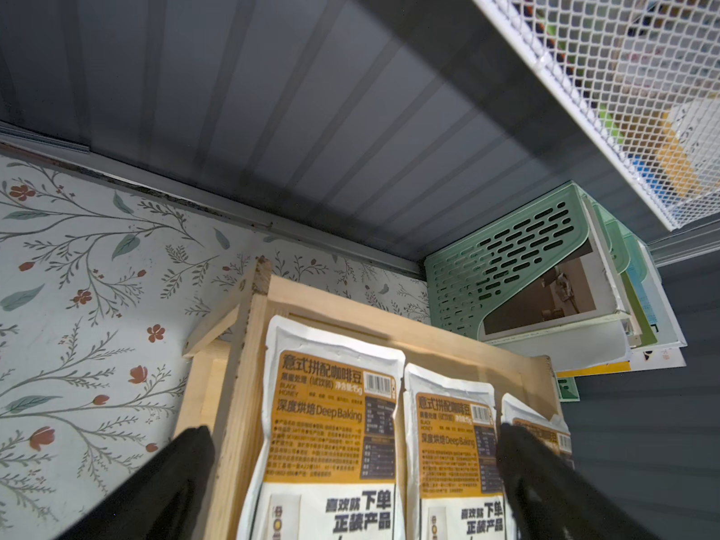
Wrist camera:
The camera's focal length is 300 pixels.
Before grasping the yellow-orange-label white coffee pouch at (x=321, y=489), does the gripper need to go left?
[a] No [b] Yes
b
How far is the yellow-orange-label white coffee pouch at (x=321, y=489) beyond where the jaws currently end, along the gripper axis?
2.2 cm
